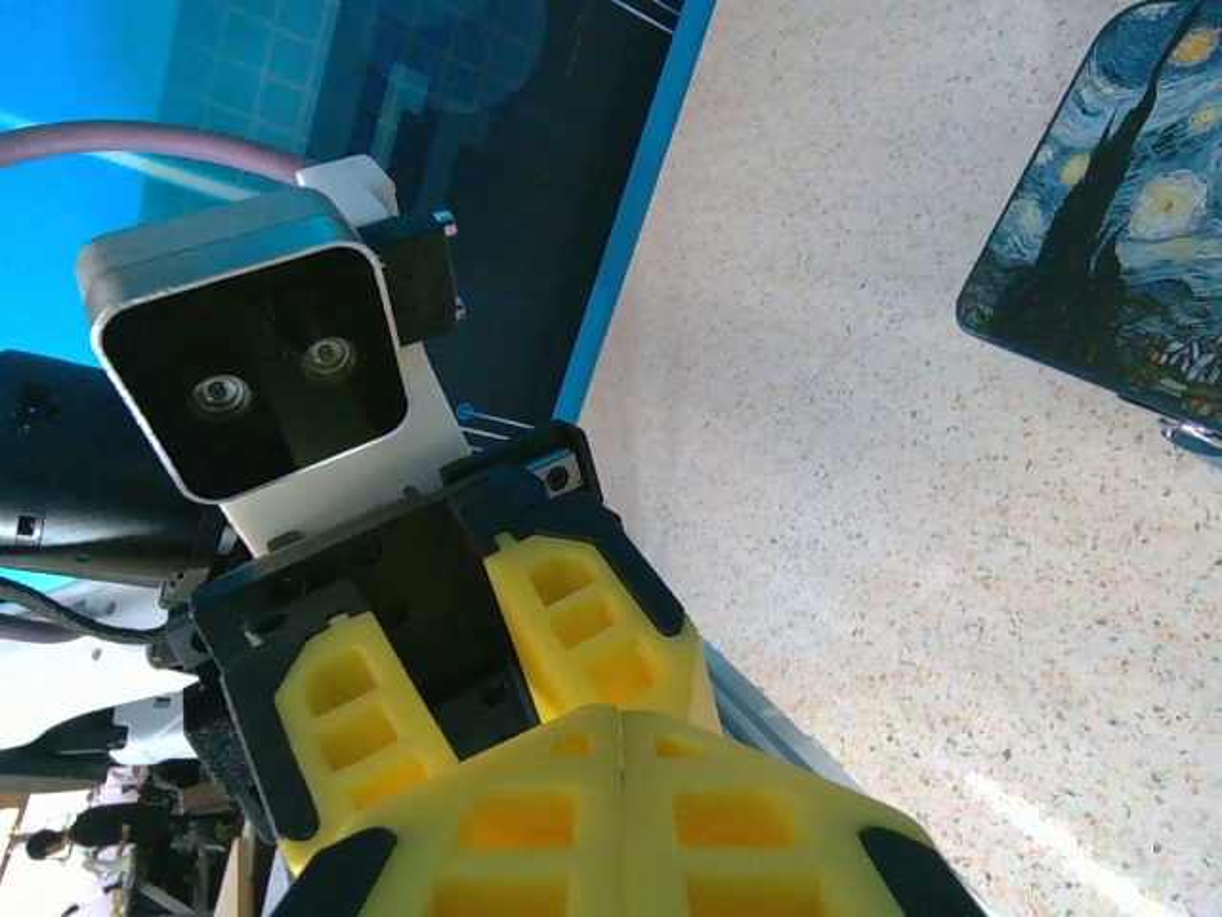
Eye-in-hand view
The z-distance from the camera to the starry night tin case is 26 centimetres.
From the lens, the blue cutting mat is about 73 centimetres away.
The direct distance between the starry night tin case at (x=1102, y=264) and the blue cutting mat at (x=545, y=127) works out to 59 centimetres.
